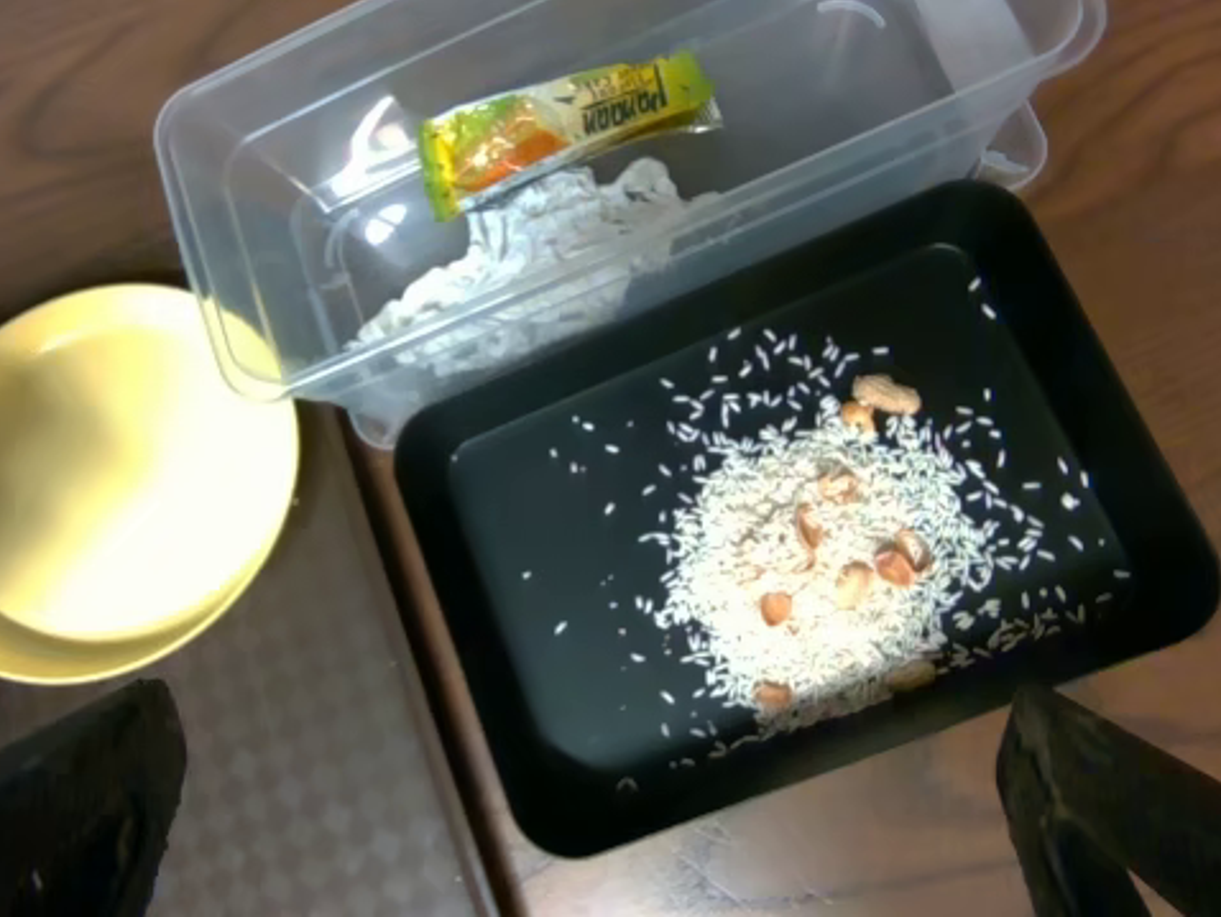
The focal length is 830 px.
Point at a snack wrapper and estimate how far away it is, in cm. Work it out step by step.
Pixel: (568, 126)
Edge pixels: (426, 173), (702, 75)
Size in the image = √((702 - 426)² + (173 - 75)²) = 293 px
Real size ≈ 13.2 cm
Distance = focal length · real size / size in the image = 830 · 13.2 / 293 = 37.4 cm
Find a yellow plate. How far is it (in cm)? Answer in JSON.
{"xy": [88, 484], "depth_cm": 40.7}
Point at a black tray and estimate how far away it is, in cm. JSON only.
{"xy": [537, 662], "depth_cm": 35.9}
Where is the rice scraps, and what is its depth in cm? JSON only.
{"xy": [828, 560], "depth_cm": 34.3}
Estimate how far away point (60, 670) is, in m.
0.381
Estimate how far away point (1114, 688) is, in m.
0.323
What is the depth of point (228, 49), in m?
0.436
